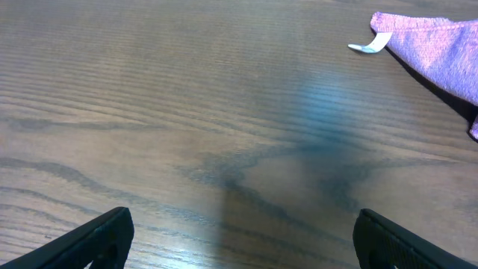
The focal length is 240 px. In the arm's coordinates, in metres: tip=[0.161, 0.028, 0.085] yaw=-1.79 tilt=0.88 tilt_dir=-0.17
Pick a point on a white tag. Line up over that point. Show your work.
White tag: at (377, 45)
Where the gripper would land: (246, 232)
Gap right in the picture ≈ 0.132 m
Gap up in the picture ≈ 0.175 m
Picture right, in the arm's axes = (cos(yaw), sin(yaw)) = (cos(-1.79), sin(-1.79)) = (-0.217, -0.976)
Picture up, in the arm's axes = (-sin(yaw), cos(yaw)) = (0.976, -0.217)
Move = gap right × picture right + gap up × picture up = 0.132 × (-0.217, -0.976) + 0.175 × (0.976, -0.217) = (0.142, -0.167) m
Goal = tip + move = (0.161, 0.028) + (0.142, -0.167) = (0.303, -0.139) m
Length of the move = √(0.142² + (-0.167)²) = 0.219 m
Lined up to begin with (within 0.02 m)? 0.219 ≥ 0.02, so no
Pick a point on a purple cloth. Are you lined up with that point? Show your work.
Purple cloth: at (434, 42)
Where the gripper would land: (246, 232)
Gap right in the picture ≈ 0.176 m
Gap up in the picture ≈ 0.164 m
Picture right, in the arm's axes = (cos(yaw), sin(yaw)) = (cos(-1.79), sin(-1.79)) = (-0.217, -0.976)
Picture up, in the arm's axes = (-sin(yaw), cos(yaw)) = (0.976, -0.217)
Move = gap right × picture right + gap up × picture up = 0.176 × (-0.217, -0.976) + 0.164 × (0.976, -0.217) = (0.122, -0.207) m
Goal = tip + move = (0.161, 0.028) + (0.122, -0.207) = (0.283, -0.179) m
Length of the move = √(0.122² + (-0.207)²) = 0.240 m
Lined up (within 0.02 m)? 0.240 ≥ 0.02, so no
